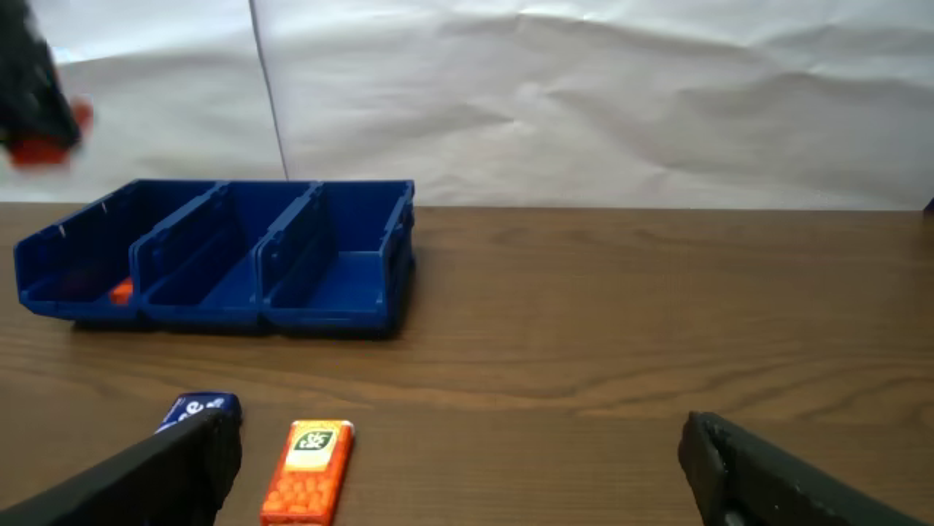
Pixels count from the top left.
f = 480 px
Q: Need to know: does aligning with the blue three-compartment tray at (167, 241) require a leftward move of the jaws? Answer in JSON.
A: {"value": true}
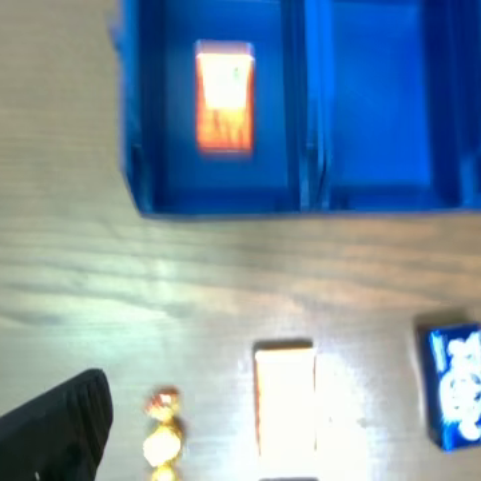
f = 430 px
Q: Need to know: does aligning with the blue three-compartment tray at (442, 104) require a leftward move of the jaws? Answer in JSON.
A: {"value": false}
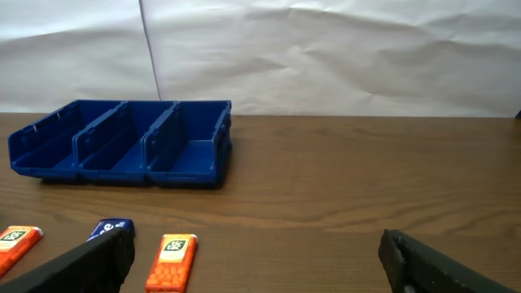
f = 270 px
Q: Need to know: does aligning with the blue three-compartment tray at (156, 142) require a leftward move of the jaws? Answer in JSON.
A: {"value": true}
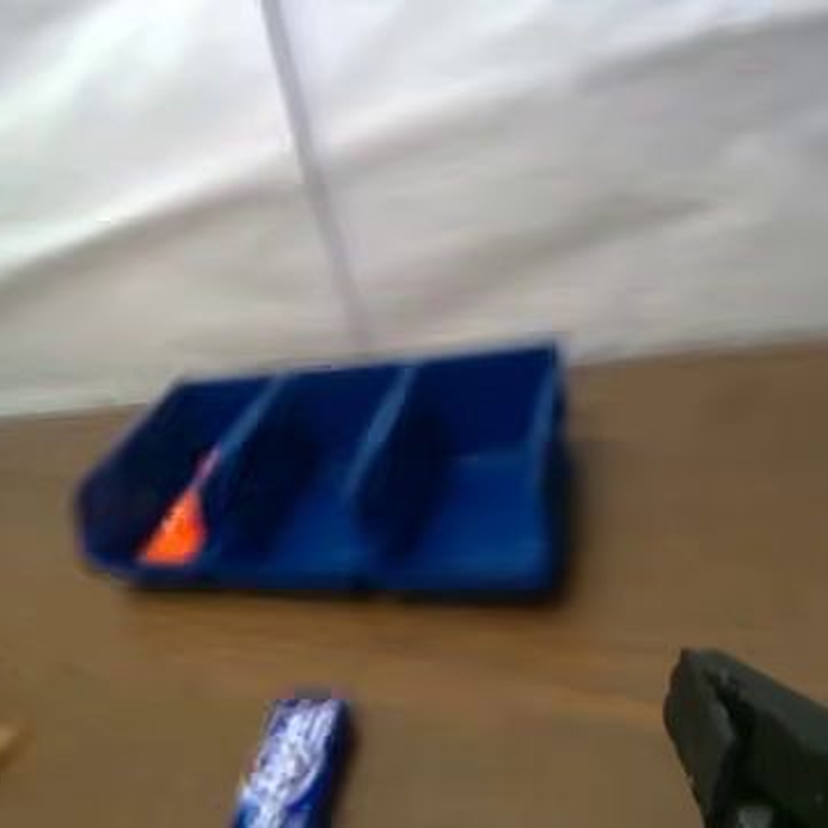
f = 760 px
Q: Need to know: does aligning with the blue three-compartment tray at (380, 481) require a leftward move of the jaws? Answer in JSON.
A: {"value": false}
